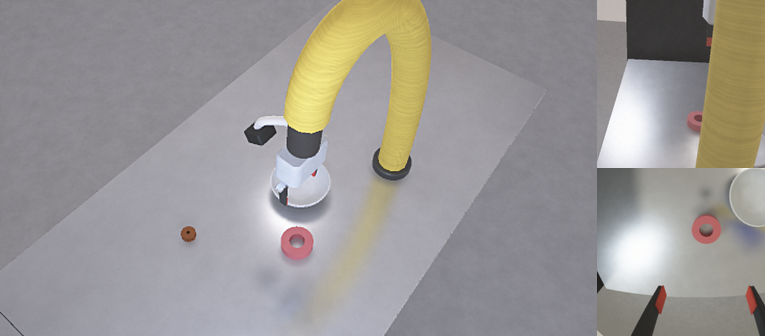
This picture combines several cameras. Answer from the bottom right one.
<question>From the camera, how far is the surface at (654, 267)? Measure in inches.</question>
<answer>14.5 in</answer>
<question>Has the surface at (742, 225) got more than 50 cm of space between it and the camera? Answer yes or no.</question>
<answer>no</answer>
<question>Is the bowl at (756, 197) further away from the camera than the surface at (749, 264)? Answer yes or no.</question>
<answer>no</answer>
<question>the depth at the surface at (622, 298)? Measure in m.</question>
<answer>1.757 m</answer>
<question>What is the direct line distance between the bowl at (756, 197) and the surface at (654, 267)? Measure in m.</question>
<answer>0.341 m</answer>
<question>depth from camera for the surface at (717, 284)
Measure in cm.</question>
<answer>35.7 cm</answer>
